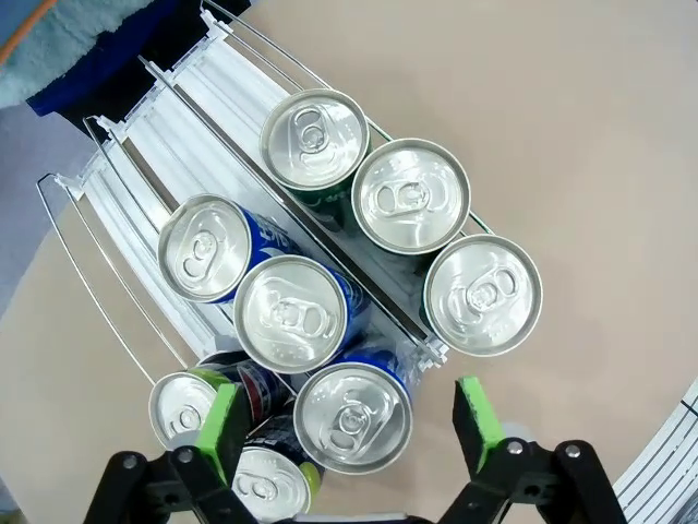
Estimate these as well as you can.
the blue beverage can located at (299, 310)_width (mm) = 55
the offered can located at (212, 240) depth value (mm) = 178
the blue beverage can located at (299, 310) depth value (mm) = 167
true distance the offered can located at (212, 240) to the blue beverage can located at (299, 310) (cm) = 5.4
